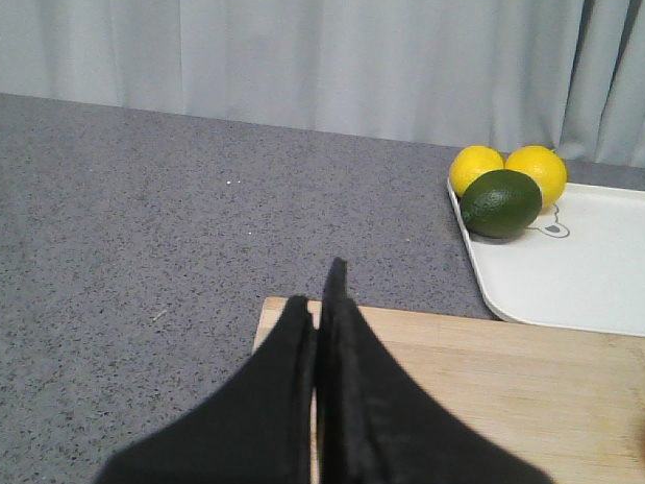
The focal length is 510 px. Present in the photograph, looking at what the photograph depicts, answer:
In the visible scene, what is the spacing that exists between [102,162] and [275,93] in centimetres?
24.3

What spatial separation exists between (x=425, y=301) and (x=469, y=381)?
0.315 feet

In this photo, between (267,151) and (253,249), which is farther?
(267,151)

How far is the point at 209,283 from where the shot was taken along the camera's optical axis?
424 mm

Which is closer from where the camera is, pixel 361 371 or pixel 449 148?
pixel 361 371

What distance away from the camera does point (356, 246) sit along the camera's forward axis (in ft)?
1.602

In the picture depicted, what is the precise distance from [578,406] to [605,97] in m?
0.490

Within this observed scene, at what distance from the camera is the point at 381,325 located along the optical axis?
37.6 cm

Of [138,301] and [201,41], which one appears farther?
[201,41]

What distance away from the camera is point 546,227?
549 millimetres

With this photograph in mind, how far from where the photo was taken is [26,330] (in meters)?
0.365

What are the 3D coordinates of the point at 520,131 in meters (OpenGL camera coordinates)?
(0.273, 0.152, -0.700)

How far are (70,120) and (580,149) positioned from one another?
690 mm

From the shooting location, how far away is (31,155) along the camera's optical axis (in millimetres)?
577

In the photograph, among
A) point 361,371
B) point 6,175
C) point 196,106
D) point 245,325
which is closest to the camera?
point 361,371

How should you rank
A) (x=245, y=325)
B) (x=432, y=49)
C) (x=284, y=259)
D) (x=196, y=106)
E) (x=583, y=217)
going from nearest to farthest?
(x=245, y=325), (x=284, y=259), (x=583, y=217), (x=432, y=49), (x=196, y=106)

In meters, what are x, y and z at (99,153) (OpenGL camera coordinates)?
(-0.260, 0.103, -0.597)

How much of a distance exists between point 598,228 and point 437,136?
248mm

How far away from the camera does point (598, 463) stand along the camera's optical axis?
0.301m

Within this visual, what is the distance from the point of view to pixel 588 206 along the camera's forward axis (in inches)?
23.62

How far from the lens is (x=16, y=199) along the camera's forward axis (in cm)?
50.2

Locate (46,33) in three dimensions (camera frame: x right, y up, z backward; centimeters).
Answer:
(-36.3, 27.3, -66.7)

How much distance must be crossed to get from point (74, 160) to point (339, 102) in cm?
33.8
